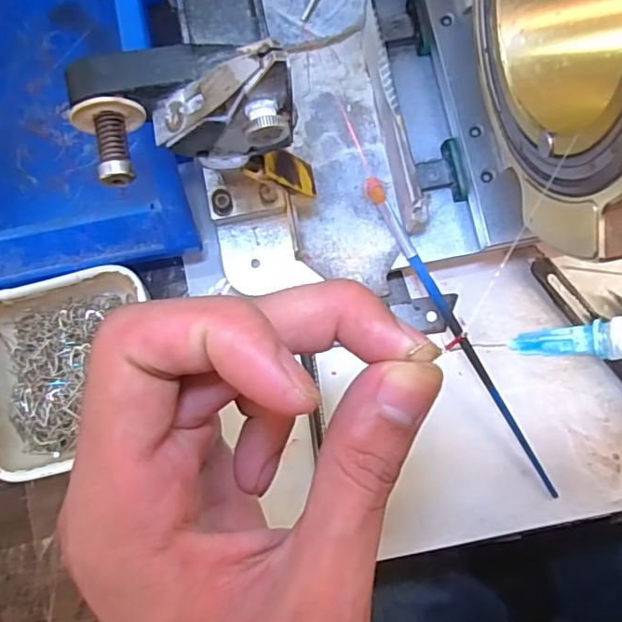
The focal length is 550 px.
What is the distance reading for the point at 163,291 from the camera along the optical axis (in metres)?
0.268

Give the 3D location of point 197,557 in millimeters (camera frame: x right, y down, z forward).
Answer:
(-24, 51, 118)

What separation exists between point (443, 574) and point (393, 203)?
257mm

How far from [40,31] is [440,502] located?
1.010 ft

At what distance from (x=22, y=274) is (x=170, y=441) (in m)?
0.158

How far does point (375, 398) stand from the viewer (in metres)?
0.126

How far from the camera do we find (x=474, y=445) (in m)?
0.268

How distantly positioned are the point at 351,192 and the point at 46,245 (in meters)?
0.136

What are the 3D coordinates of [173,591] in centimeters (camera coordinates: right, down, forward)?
(-2.8, 5.6, 11.4)

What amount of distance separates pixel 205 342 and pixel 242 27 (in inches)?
3.74

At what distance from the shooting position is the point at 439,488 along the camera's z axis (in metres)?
0.266

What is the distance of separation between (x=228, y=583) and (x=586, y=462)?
20.4cm

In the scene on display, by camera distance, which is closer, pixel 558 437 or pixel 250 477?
pixel 250 477

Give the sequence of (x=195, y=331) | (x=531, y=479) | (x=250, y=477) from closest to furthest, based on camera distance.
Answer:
(x=195, y=331)
(x=250, y=477)
(x=531, y=479)

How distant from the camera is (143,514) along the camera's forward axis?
0.364 feet

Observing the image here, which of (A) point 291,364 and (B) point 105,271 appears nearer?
(A) point 291,364

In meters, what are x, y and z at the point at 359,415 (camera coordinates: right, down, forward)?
(0.010, 0.023, 0.126)

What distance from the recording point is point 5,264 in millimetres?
234

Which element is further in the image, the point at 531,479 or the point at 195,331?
the point at 531,479

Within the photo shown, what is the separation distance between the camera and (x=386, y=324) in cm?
12.4

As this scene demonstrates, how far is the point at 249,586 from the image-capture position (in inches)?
4.87

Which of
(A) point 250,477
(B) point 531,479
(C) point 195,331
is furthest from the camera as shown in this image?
(B) point 531,479

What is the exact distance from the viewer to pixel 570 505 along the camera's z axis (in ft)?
0.864
